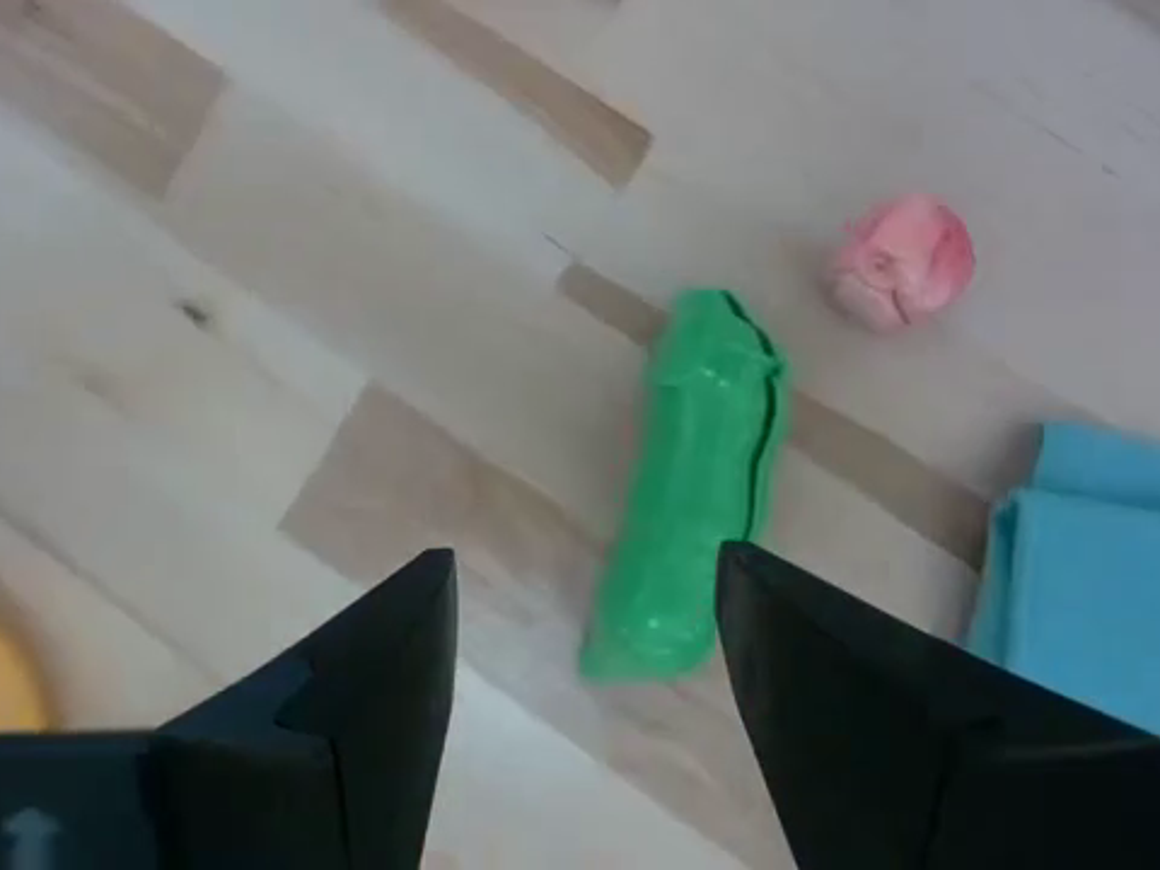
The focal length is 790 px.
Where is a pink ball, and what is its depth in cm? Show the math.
Location: (902, 269)
Edge pixels: (872, 210), (924, 314)
Span in pixels = sqrt((924 - 872)^2 + (314 - 210)^2) = 116 px
Actual span: about 2.4 cm
Distance from the camera = focal length * actual span / span in pixels = 790 * 2.4 / 116 = 16.3 cm
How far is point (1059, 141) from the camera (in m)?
0.176
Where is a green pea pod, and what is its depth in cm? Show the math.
Location: (714, 419)
Edge pixels: (652, 679), (739, 302)
Span in pixels = sqrt((739 - 652)^2 + (679 - 302)^2) = 387 px
Actual span: about 8.5 cm
Distance from the camera = focal length * actual span / span in pixels = 790 * 8.5 / 387 = 17.4 cm
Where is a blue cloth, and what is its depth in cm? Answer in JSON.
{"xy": [1127, 590], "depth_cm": 16.0}
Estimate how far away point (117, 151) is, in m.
0.206
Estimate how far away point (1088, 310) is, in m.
0.176
